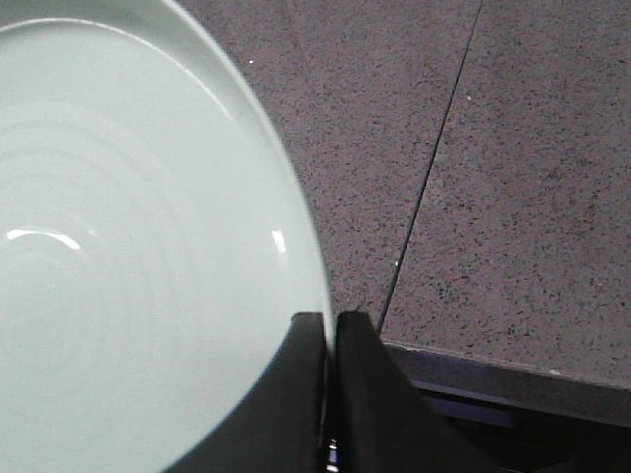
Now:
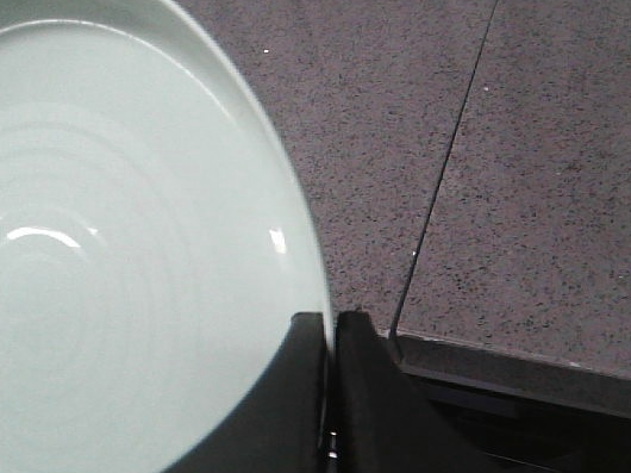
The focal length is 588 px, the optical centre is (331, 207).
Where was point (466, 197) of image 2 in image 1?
[448, 206]
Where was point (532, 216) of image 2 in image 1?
[514, 224]
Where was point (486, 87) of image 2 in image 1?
[468, 96]
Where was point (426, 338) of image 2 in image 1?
[409, 349]
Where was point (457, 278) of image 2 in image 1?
[439, 287]
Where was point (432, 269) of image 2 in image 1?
[415, 279]
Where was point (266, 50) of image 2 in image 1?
[251, 61]
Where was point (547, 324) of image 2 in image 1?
[527, 333]
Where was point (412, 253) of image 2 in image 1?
[395, 263]
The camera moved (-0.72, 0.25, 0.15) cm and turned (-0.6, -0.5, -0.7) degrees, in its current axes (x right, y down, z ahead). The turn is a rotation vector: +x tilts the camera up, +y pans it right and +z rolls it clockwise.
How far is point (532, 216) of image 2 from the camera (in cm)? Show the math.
Match in image 1: (514, 224)
Lens distortion: small
With the camera's turn undone = (514, 224) rotated by (0.6, 0.5, 0.7) degrees = (519, 220)
Shift in x = 519 - 532 = -13 px
Pixels from centre = 519 - 331 = 188 px
Depth = (focal length * move right - pixels from centre * move ahead) / shift = (588 * (-0.72) - 188 * 0.15) / (-13) = (-423.36 - 28.2) / (-13) = -451.56 / (-13) = 34.7 cm
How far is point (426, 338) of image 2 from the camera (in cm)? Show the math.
Match in image 1: (409, 349)
Lens distortion: small
With the camera's turn undone = (409, 349) rotated by (0.6, 0.5, 0.7) degrees = (412, 344)
Shift in x = 412 - 426 = -14 px
Pixels from centre = 412 - 331 = 81 px
Depth = (focal length * move right - pixels from centre * move ahead) / shift = (588 * (-0.72) - 81 * 0.15) / (-14) = (-423.36 - 12.15) / (-14) = -435.51 / (-14) = 31.1 cm
